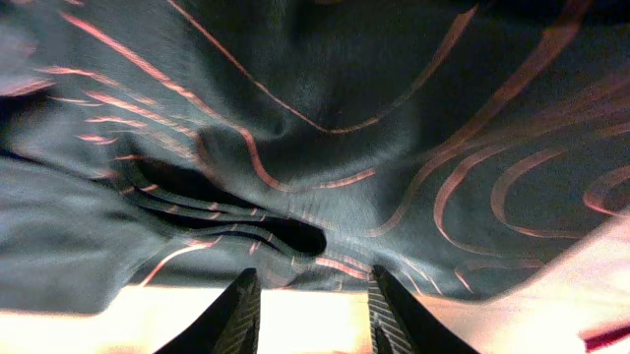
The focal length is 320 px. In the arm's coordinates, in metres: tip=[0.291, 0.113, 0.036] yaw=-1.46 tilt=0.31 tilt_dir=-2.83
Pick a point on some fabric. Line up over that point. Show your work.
Fabric: at (307, 141)
Where the gripper would land: (305, 181)
Error right in the image ≈ 0.001 m
Error up in the image ≈ 0.019 m
Image right, in the arm's axes = (cos(yaw), sin(yaw)) = (cos(-1.46), sin(-1.46)) = (0.111, -0.994)
Image up, in the arm's axes = (-sin(yaw), cos(yaw)) = (0.994, 0.111)
Move = error right * image right + error up * image up = 0.001 * (0.111, -0.994) + 0.019 * (0.994, 0.111) = (0.019, 0.001) m
Goal = tip + move = (0.291, 0.113) + (0.019, 0.001) = (0.310, 0.114) m
Distance to move = sqrt(0.019^2 + 0.001^2) = 0.019 m
Already lined up (within 0.02 m)? 0.019 < 0.02, so yes
